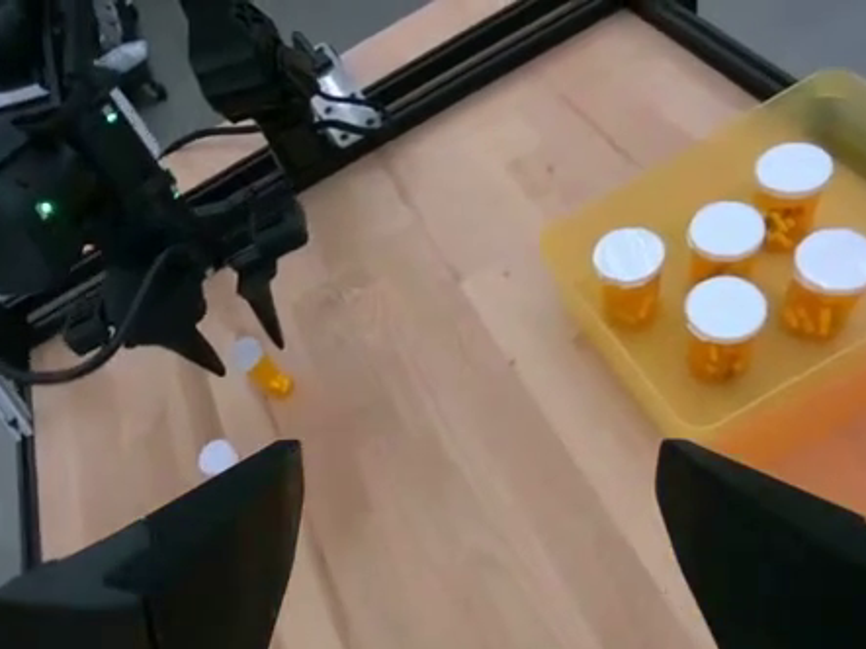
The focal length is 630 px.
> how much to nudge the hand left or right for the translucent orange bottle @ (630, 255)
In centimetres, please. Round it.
right by 13
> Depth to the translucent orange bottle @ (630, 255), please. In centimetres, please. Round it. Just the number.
42
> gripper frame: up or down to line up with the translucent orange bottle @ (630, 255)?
down
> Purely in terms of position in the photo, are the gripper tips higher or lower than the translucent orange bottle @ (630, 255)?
lower
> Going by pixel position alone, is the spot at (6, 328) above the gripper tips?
yes
